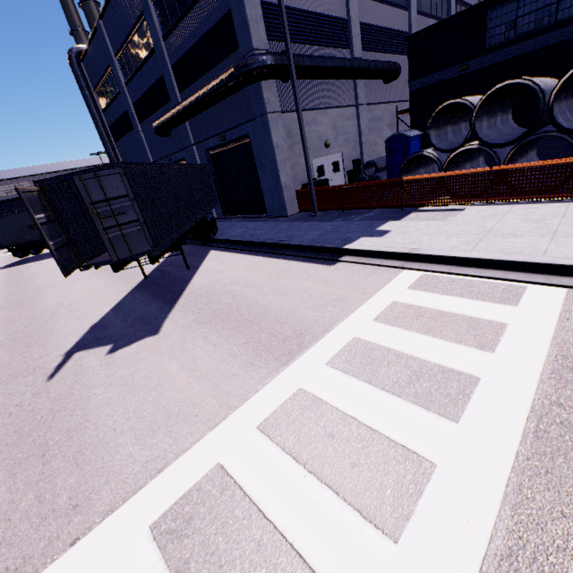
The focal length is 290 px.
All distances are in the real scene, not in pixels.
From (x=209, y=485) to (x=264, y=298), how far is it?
4463mm

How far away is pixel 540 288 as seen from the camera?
511cm

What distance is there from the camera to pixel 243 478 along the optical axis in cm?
309

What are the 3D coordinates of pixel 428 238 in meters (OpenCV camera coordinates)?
(3.87, -1.31, 7.82)

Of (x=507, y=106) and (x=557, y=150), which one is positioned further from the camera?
(x=557, y=150)

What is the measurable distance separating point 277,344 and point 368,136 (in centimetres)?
1940

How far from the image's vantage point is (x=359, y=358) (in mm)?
4434

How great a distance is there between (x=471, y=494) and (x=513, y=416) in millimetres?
1079

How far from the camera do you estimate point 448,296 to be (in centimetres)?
548

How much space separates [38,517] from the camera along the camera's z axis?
3172 mm

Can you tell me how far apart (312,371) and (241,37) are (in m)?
15.6

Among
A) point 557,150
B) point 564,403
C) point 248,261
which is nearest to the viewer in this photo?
point 564,403

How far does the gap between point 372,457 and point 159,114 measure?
83.7 feet

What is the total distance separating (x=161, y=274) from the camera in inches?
438

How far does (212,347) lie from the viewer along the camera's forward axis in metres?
5.59

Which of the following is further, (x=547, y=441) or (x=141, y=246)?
(x=141, y=246)

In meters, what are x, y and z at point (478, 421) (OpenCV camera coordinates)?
(2.09, 1.47, 3.12)

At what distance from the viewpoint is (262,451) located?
3.33 meters

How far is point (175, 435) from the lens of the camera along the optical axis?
382 centimetres

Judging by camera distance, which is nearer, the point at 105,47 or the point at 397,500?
the point at 397,500

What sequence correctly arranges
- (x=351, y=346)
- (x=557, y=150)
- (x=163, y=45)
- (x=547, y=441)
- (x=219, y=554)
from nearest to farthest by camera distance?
(x=219, y=554) < (x=547, y=441) < (x=351, y=346) < (x=557, y=150) < (x=163, y=45)

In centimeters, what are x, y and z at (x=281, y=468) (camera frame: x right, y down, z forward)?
(-5, 197, 310)

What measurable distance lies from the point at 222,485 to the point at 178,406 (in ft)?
5.23
